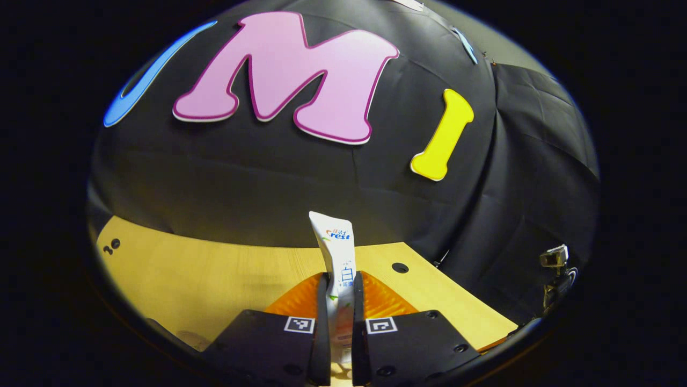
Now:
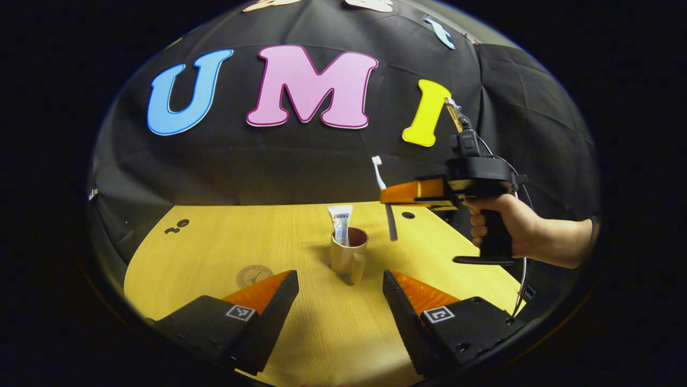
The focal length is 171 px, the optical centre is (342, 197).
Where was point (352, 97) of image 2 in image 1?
[353, 91]
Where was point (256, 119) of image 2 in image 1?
[186, 108]
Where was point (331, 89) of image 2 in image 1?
[323, 72]
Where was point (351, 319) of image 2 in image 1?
out of view
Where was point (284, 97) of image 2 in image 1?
[240, 75]
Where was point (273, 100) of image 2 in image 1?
[221, 79]
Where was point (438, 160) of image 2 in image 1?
[443, 200]
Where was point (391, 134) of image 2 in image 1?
[397, 159]
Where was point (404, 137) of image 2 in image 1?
[413, 166]
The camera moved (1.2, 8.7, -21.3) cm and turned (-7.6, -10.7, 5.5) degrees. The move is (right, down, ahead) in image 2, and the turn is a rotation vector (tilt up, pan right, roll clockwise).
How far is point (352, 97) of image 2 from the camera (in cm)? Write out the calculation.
Match in image 1: (353, 91)
Lens distortion: too large to triangulate
Estimated depth: about 42.8 cm
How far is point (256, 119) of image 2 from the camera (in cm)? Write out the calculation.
Match in image 1: (186, 108)
Lens distortion: too large to triangulate
Estimated depth: about 38.9 cm
